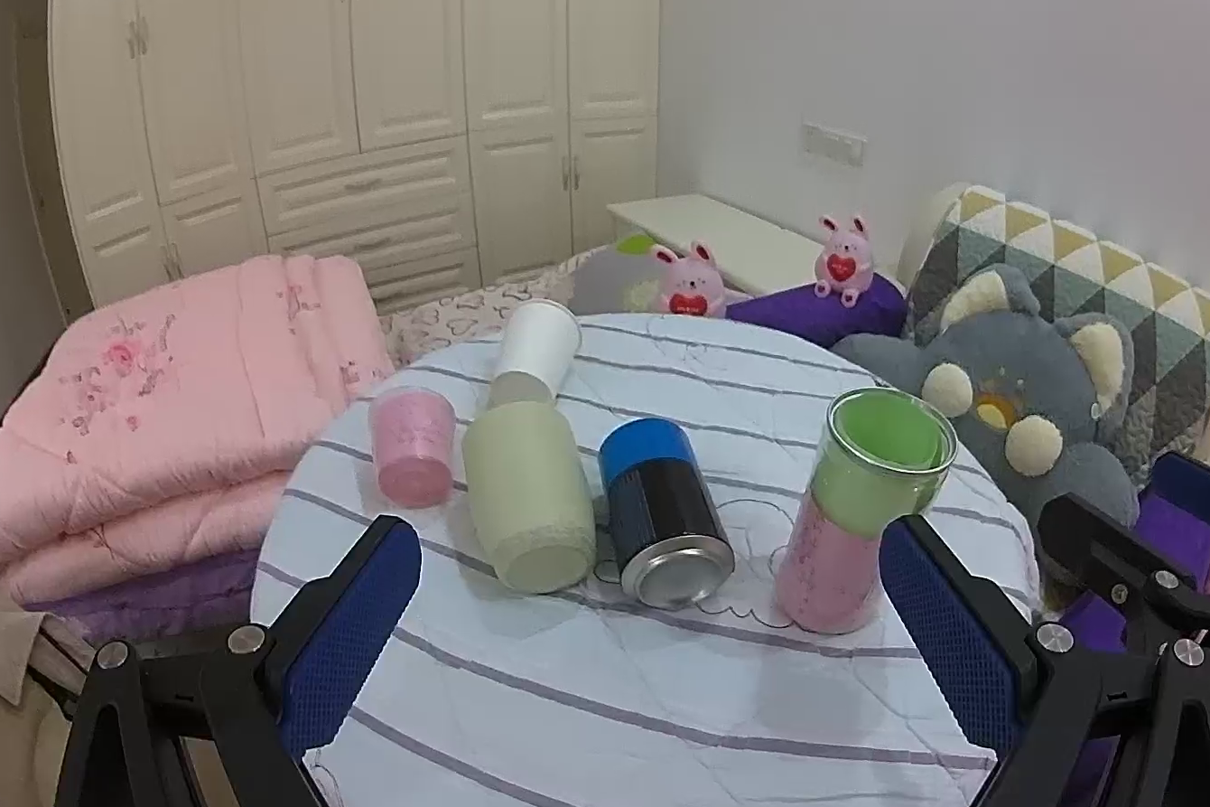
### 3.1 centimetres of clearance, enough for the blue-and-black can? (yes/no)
no

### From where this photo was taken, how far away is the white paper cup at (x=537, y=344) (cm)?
approx. 45.8 centimetres

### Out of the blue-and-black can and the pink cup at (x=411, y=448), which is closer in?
the blue-and-black can

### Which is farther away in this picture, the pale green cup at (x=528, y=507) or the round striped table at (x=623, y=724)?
the pale green cup

